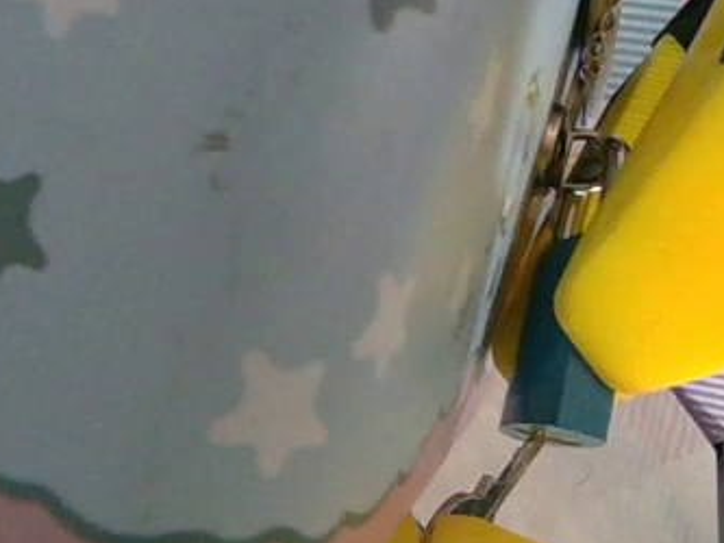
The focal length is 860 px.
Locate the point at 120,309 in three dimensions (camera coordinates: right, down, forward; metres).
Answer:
(-0.014, 0.002, 0.052)

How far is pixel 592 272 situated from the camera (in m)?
0.095

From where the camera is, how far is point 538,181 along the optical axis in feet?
0.335

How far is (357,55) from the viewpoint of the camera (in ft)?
0.177

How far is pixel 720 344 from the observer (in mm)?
93

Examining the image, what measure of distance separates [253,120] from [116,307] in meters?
0.014

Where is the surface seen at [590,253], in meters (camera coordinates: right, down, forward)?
(0.026, -0.002, 0.096)

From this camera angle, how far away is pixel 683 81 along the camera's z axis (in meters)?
0.099

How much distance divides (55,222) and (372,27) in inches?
0.90

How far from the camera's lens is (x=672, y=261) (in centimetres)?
9.2

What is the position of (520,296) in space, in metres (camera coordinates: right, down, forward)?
(0.020, 0.003, 0.107)

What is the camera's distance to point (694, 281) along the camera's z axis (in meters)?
0.092

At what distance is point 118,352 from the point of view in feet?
0.171

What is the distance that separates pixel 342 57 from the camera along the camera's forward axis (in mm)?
53
